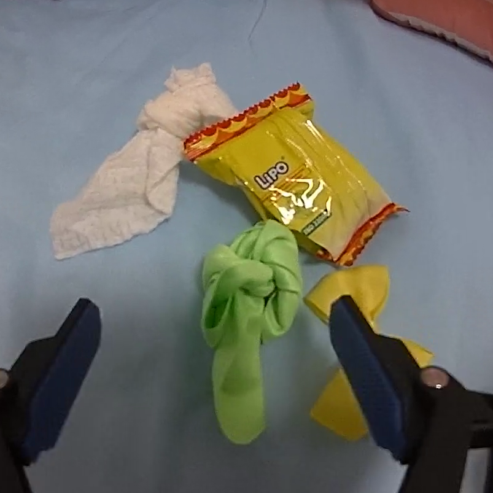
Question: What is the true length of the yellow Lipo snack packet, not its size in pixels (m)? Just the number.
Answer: 0.08

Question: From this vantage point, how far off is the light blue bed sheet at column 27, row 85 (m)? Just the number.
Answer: 0.22

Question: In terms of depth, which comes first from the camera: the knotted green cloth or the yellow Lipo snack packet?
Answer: knotted green cloth

